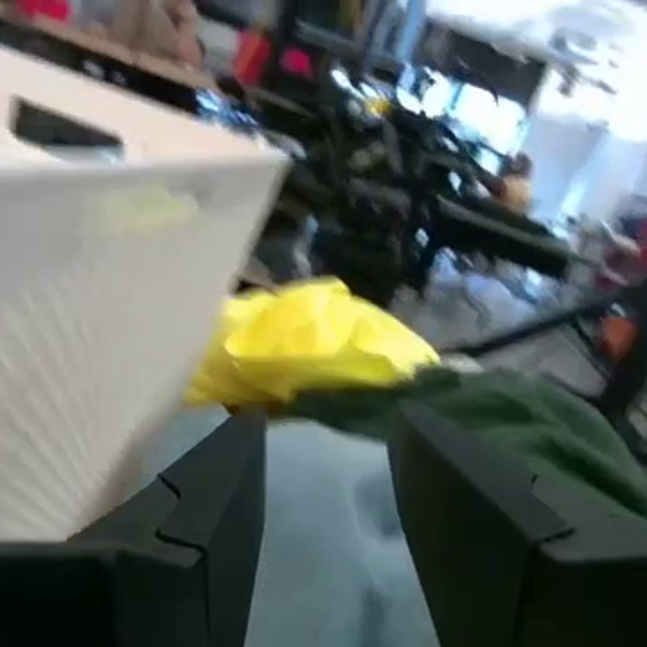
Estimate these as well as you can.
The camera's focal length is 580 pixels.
Query: Where do I need to move, side to side and up and down, to be pointing at the blue fabric at (336, 599) (millimetres)? Roughly is fine.
Result: I'd say 12 millimetres to the right and 98 millimetres down.
Query: Relative to my fingertips, how far to the side is the dark green cloth at (513, 407) (millimetres)? Roughly is fine.
Result: Looks like 155 millimetres to the right.
Query: So how far away from us is the dark green cloth at (513, 407) in this picture (millimetres)? Roughly is fine.
Result: The depth is 401 millimetres.
